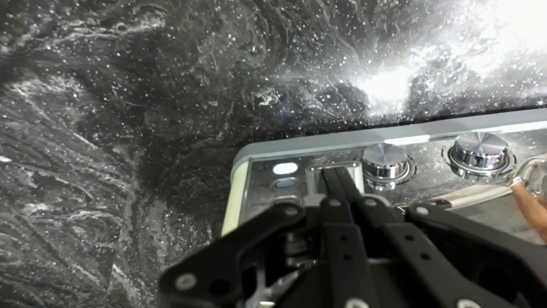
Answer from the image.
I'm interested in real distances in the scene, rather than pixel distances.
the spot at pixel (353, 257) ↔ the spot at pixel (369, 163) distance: 12.2 centimeters
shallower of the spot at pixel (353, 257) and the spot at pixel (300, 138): the spot at pixel (353, 257)
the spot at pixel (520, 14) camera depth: 20.2 centimeters
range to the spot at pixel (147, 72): 21.9 centimeters
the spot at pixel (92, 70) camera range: 22.0 centimeters
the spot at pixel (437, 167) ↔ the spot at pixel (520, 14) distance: 11.2 centimeters
